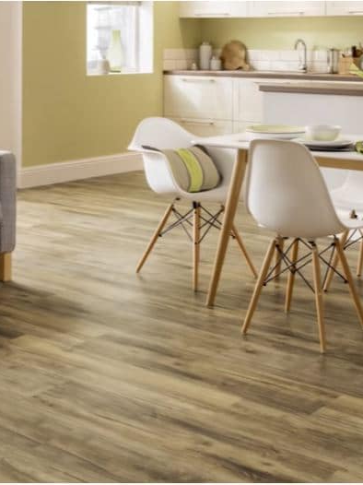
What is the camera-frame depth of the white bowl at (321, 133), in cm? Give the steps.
Edge pixels: (305, 133), (340, 133)
Real span across the view: about 15.2 cm
Apparent span = 340 - 305 = 35 px
Focal length: about 990 px
Depth = focal length * real span / apparent span = 990 * 15.2 / 35 = 429.9 cm
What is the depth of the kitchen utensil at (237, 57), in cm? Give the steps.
Edge pixels: (219, 55), (249, 55)
Real span across the view: about 27.6 cm
Apparent span = 249 - 219 = 30 px
Depth = focal length * real span / apparent span = 990 * 27.6 / 30 = 910.8 cm
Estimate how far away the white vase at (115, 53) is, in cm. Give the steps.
Edge pixels: (114, 29), (115, 73)
Real span across the view: about 38.1 cm
Apparent span = sqrt((115 - 114)^2 + (73 - 29)^2) = 44 px
Depth = focal length * real span / apparent span = 990 * 38.1 / 44 = 857.2 cm
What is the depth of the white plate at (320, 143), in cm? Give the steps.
Edge pixels: (293, 141), (353, 142)
Real span across the view: about 25.4 cm
Apparent span = sqrt((353 - 293)^2 + (142 - 141)^2) = 60 px
Depth = focal length * real span / apparent span = 990 * 25.4 / 60 = 419.1 cm
